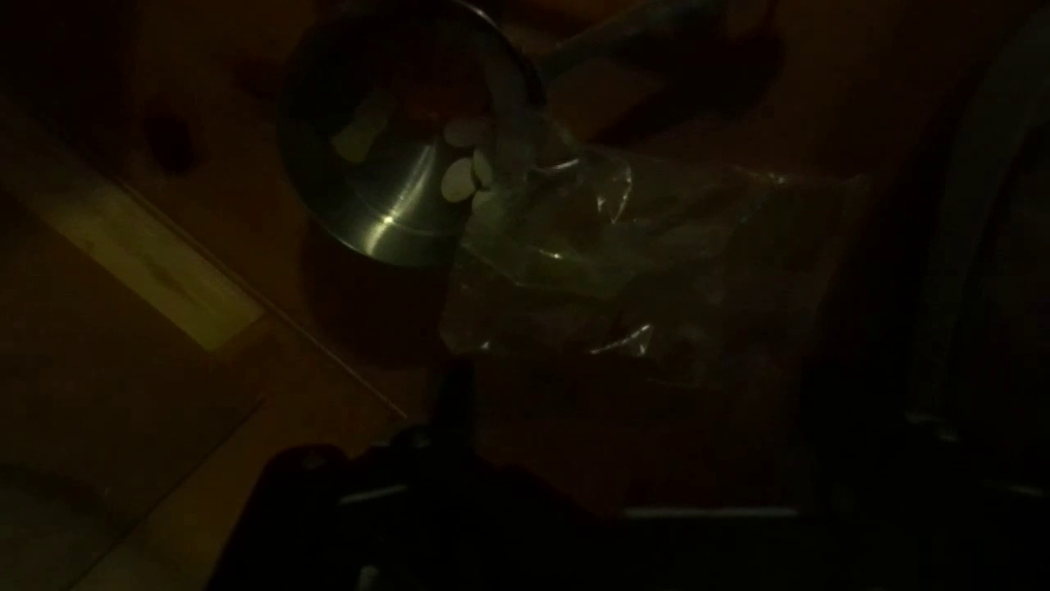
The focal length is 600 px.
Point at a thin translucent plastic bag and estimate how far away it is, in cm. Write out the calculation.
Position in the image: (654, 259)
Opposite edges: (638, 357), (668, 162)
Size in the image = √((668 − 638)² + (357 − 162)²) = 197 px
Physical size ≈ 7.3 cm
Depth = focal length × physical size ÷ size in the image = 600 × 7.3 ÷ 197 = 22.2 cm
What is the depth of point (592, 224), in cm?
20.3
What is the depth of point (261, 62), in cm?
23.5
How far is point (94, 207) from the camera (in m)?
0.244
